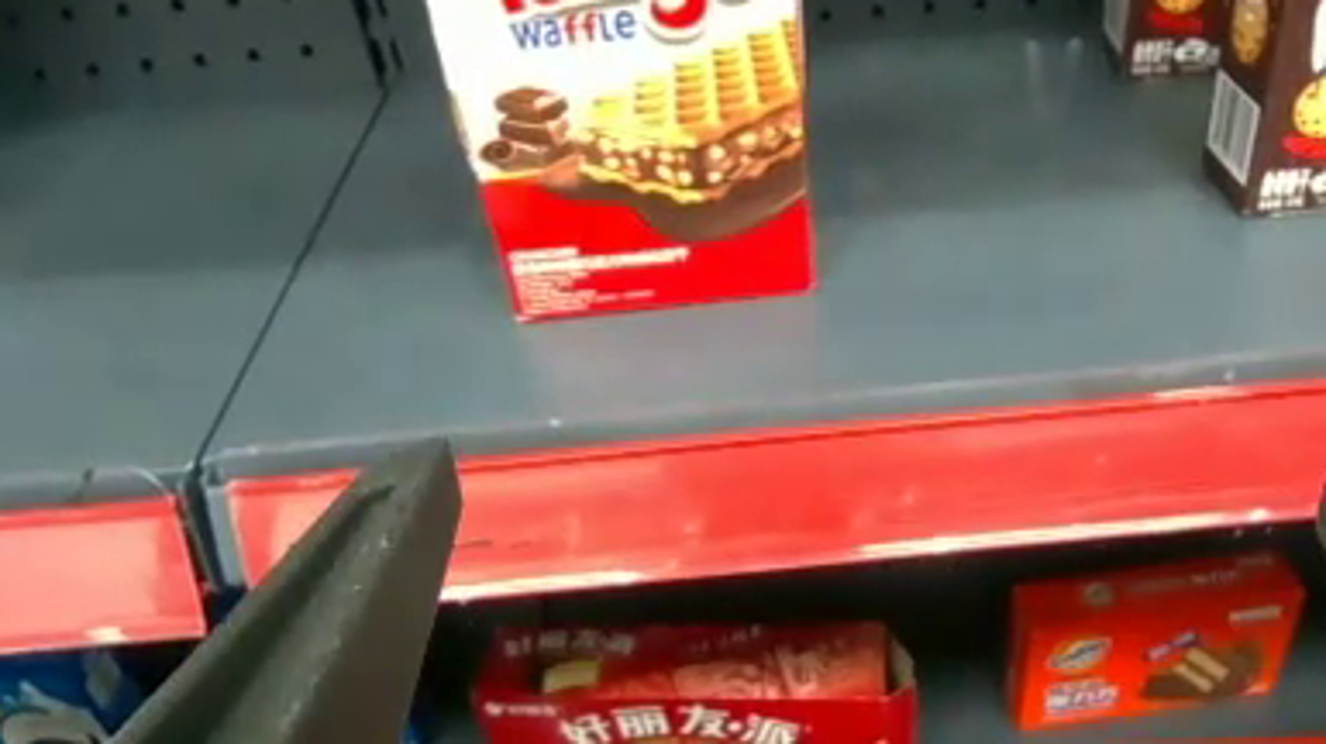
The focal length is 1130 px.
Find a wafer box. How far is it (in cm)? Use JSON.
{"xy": [611, 1], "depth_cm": 29.9}
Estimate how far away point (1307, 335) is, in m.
0.334
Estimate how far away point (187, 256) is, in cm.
41.0
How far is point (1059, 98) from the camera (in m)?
0.470
